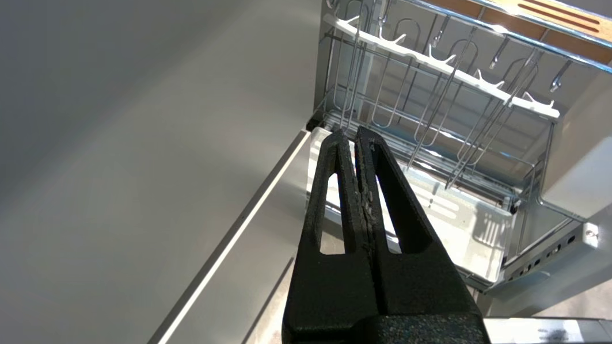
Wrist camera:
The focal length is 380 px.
pixel [155, 310] range from camera - 294 mm
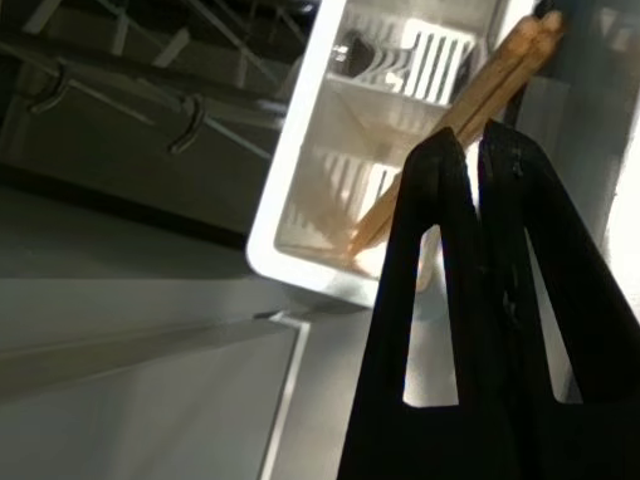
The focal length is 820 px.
pixel [619, 169] range from camera - 101 mm
